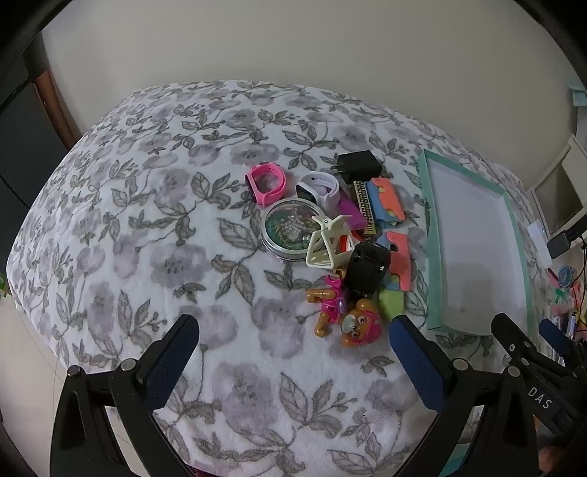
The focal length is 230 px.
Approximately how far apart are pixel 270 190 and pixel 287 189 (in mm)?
22

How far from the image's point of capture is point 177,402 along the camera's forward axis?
0.168m

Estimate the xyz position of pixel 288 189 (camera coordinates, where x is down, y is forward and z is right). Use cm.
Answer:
(-8.2, 28.6, -0.5)

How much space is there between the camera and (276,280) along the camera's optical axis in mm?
233

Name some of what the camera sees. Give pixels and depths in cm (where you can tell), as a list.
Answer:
- black toy car (367,269): 18.8 cm
- pink toy dog (345,312): 19.3 cm
- round tin (292,228): 23.1 cm
- black charger (358,165): 27.8 cm
- tray (433,228): 24.6 cm
- white watch (318,186)

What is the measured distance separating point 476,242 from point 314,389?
12.42 inches

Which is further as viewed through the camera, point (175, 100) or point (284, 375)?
point (175, 100)

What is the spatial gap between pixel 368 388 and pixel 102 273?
34.6cm

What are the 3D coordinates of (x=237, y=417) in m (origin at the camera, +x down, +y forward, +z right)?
(0.158, 0.169, -0.052)

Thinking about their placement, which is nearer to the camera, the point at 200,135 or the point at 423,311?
the point at 423,311

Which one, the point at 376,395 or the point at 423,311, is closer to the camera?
the point at 376,395

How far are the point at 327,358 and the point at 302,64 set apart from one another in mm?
580

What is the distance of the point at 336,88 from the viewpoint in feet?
1.404

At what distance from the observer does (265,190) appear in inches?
11.16

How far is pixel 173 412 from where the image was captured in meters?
0.162

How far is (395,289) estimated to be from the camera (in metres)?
0.217

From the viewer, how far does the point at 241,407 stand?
0.571 feet

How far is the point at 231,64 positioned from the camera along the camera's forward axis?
1.364 ft
